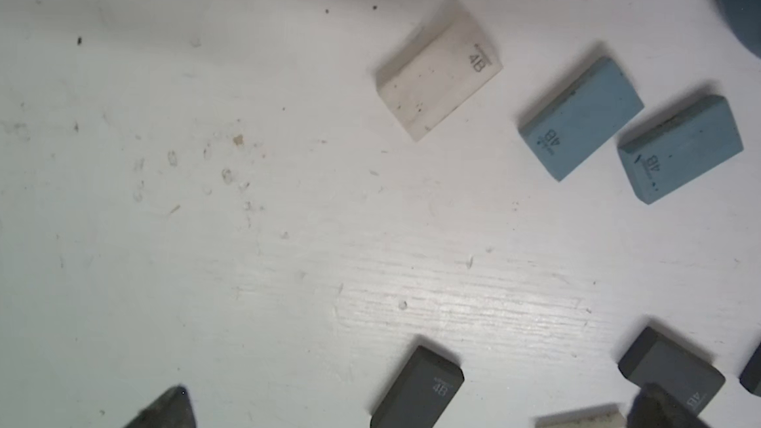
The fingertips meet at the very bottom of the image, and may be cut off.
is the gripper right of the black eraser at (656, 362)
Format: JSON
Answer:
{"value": false}
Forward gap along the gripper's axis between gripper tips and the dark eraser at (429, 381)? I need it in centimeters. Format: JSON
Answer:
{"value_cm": 7.4}
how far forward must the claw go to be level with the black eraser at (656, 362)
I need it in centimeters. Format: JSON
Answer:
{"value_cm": 8.1}
